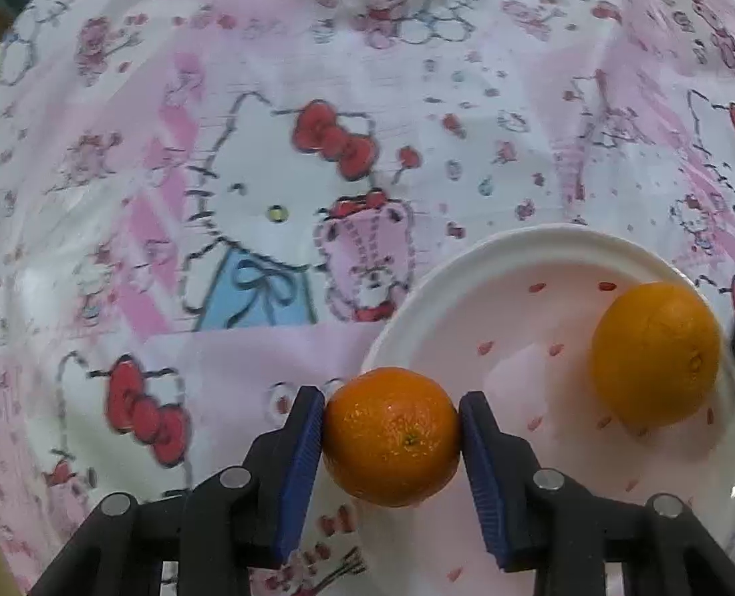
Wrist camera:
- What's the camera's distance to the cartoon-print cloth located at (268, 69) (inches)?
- 8.4 in
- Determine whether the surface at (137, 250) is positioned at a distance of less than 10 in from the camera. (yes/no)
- yes
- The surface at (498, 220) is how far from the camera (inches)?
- 7.3 in
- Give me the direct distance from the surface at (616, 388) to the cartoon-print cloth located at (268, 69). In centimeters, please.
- 24.5 cm
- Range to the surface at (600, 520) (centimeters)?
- 5.9 cm
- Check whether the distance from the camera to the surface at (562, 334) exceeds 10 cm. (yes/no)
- yes
